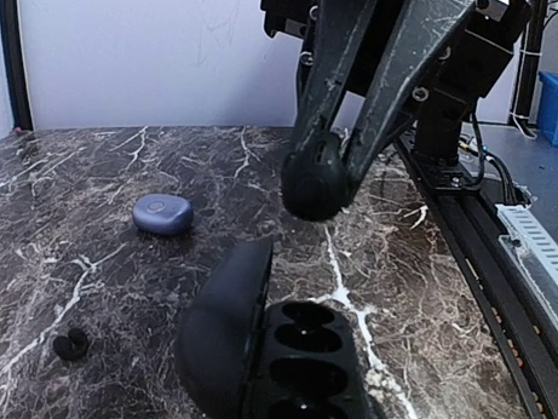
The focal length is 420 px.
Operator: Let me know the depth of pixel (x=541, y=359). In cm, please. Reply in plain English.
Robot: Relative to the camera, pixel (x=541, y=359) sits at a depth of 24.7 cm.
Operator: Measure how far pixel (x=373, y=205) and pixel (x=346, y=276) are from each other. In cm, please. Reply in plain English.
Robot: The Euclidean distance from pixel (x=373, y=205) to pixel (x=346, y=276) measures 13.2 cm.
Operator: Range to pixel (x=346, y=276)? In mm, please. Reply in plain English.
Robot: The distance from the camera to pixel (x=346, y=276) is 343 mm.
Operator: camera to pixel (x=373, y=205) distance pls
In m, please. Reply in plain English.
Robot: In this image, the depth of pixel (x=373, y=205) is roughly 0.450 m.
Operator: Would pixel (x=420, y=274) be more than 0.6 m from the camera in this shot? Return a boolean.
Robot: false
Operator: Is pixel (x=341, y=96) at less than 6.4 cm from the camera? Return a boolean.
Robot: false
